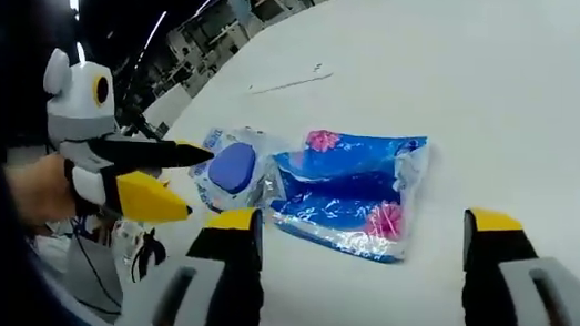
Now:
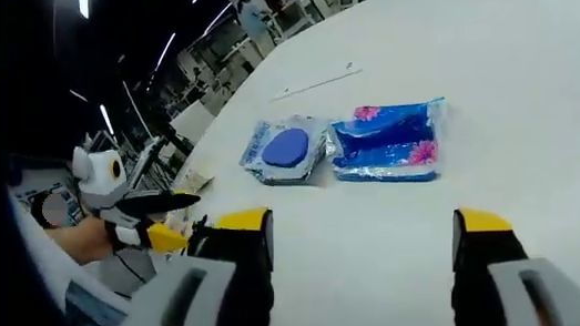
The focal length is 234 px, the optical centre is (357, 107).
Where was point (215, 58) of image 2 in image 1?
[205, 39]
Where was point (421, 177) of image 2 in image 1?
[382, 258]
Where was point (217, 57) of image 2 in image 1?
[207, 38]
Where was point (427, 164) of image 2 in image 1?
[390, 240]
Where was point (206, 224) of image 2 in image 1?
[155, 236]
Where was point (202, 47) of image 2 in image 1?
[193, 26]
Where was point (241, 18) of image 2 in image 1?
[231, 1]
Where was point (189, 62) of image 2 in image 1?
[178, 42]
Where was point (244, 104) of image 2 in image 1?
[212, 98]
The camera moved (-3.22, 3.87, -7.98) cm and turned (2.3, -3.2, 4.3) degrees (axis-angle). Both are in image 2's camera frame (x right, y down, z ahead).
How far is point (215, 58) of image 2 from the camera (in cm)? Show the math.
Match in image 1: (205, 39)
Lens distortion: too large to triangulate
Depth ≈ 470.8 cm
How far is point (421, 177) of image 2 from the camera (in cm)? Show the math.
Match in image 1: (382, 258)
Lens distortion: too large to triangulate
Depth ≈ 21.1 cm
